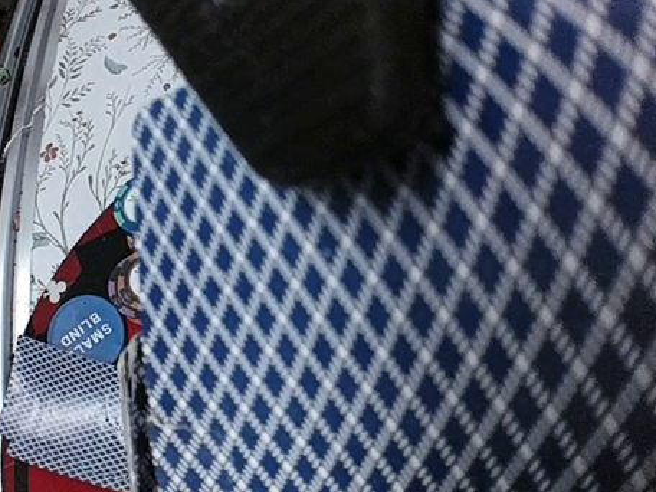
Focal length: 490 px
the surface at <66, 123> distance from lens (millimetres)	316
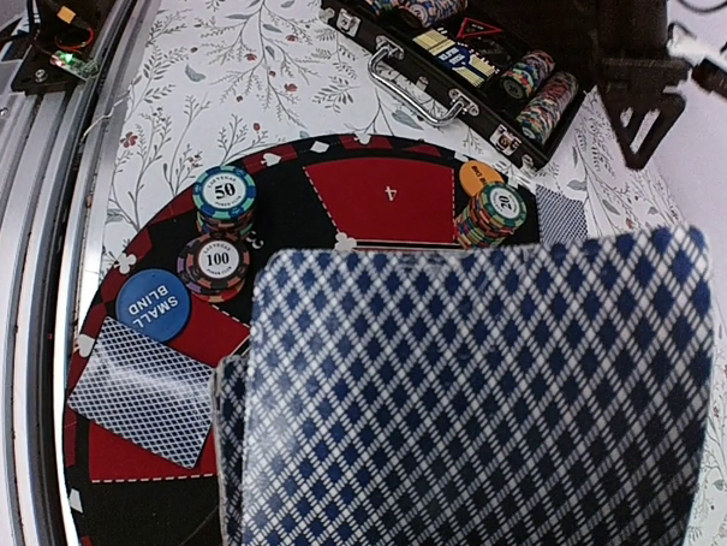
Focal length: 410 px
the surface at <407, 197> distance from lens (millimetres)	322
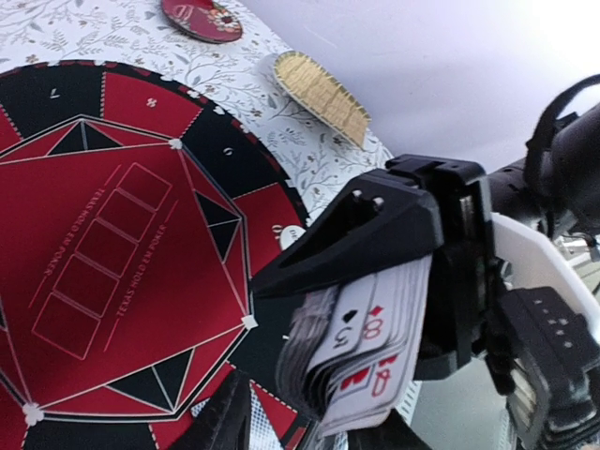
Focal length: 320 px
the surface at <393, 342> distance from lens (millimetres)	80
